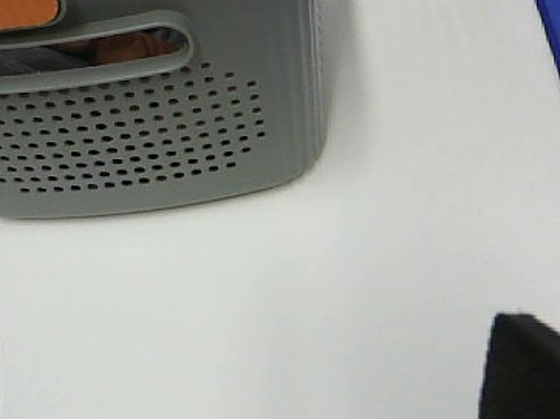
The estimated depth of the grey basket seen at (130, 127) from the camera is 39.6 cm.
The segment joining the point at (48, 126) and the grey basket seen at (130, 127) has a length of 4.2 cm.
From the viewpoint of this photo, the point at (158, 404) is 39.8 cm away.
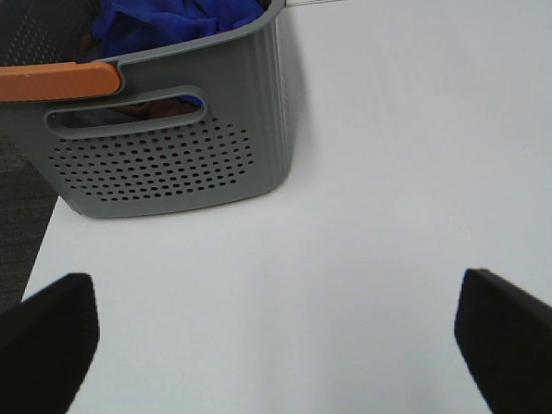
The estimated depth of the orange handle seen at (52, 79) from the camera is 30.3 cm.
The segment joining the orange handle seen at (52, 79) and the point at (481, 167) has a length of 38.9 cm.
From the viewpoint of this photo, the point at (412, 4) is 64.8 cm away.
